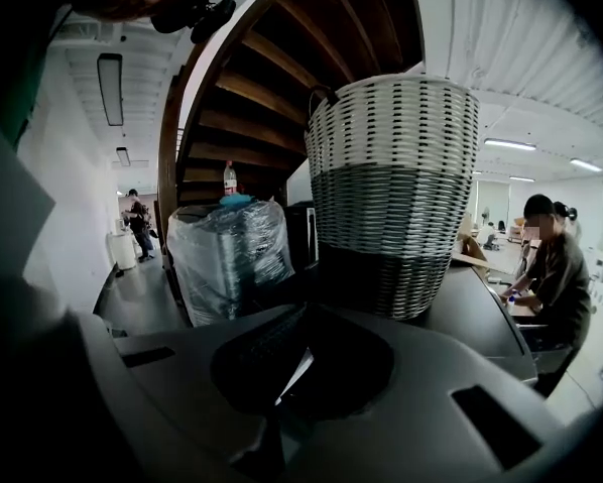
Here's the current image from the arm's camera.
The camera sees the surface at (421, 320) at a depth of 10.1in.
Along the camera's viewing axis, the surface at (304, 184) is 76.0in out.
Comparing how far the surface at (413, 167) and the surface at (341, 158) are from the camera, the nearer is the surface at (413, 167).
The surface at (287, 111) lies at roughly 40.1in from the camera.
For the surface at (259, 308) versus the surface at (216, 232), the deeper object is the surface at (216, 232).
